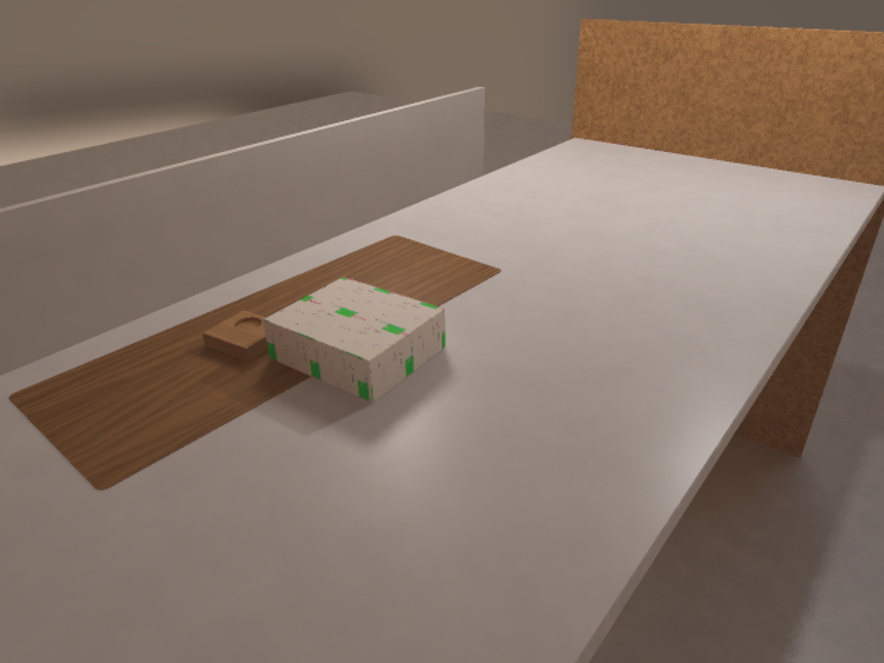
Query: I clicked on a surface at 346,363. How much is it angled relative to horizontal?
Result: about 90°
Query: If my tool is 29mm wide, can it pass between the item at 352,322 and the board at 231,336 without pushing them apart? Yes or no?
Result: no
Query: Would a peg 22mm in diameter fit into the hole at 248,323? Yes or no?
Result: yes
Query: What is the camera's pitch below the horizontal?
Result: about 30°
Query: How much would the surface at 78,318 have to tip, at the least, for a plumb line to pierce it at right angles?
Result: about 90°
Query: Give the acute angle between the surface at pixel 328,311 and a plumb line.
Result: about 90°
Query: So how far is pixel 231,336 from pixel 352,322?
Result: about 177mm
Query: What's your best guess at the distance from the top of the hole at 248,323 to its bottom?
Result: about 6mm
